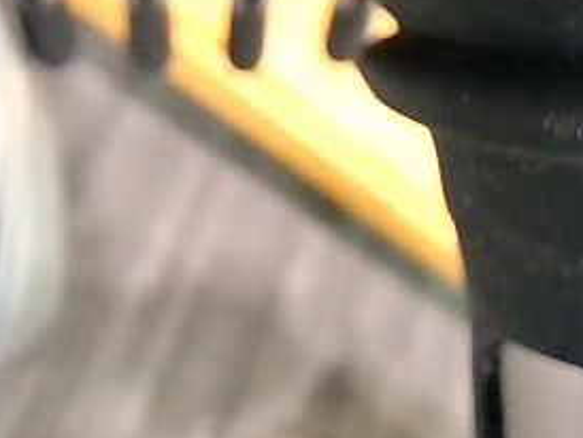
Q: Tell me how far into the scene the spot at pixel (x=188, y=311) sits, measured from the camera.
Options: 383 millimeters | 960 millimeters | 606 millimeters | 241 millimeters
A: 606 millimeters
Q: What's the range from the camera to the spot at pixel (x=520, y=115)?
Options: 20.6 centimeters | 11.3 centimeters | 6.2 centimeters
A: 6.2 centimeters
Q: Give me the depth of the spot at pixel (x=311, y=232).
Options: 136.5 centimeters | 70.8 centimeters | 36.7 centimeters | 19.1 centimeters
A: 70.8 centimeters
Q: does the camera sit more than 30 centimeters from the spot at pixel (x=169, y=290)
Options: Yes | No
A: Yes
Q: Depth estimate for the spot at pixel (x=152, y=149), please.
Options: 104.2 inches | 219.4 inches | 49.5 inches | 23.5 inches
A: 23.5 inches
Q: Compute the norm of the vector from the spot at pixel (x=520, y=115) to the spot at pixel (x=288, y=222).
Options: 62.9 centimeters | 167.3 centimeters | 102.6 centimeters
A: 62.9 centimeters
